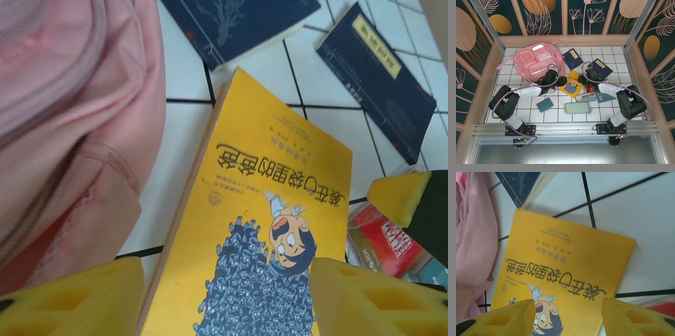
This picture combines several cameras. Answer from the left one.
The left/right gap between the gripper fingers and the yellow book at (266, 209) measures 30 millimeters right.
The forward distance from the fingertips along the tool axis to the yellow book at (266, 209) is 96 millimeters.
